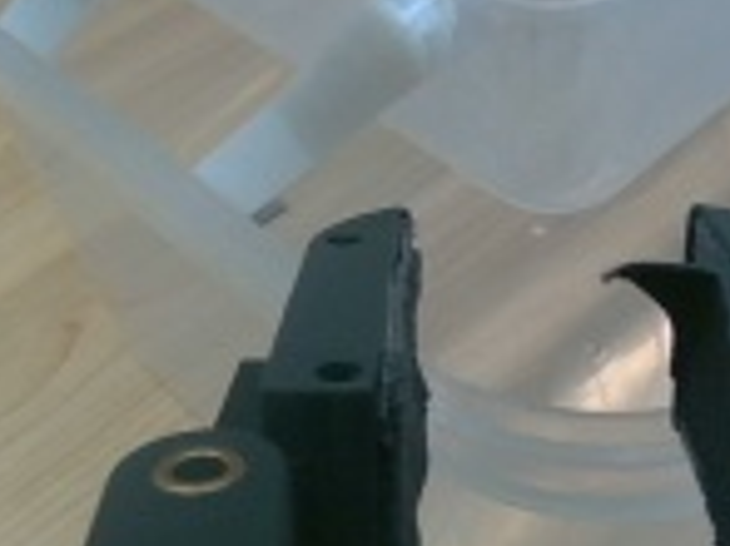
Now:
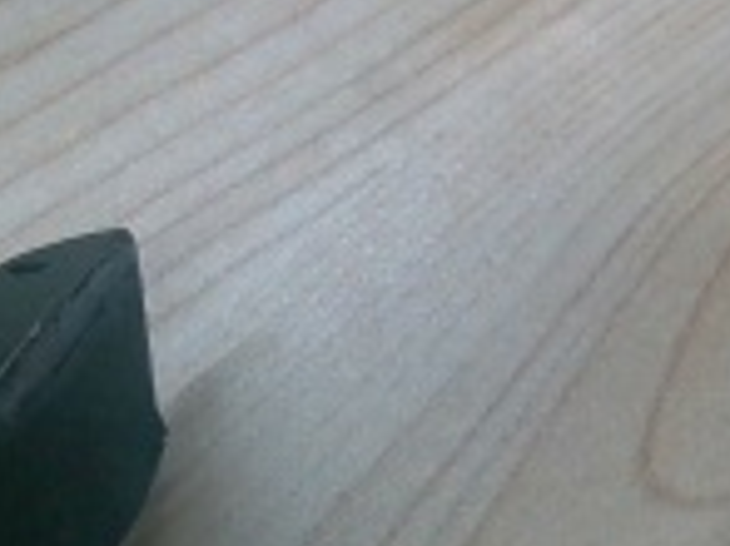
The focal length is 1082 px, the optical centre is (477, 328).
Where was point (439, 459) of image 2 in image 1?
out of view
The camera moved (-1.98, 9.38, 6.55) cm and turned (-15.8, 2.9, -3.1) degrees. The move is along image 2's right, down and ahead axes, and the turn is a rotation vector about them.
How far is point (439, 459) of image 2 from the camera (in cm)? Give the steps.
Match in image 1: out of view, so can't triangulate
Depth by eye ≈ 10.5 cm
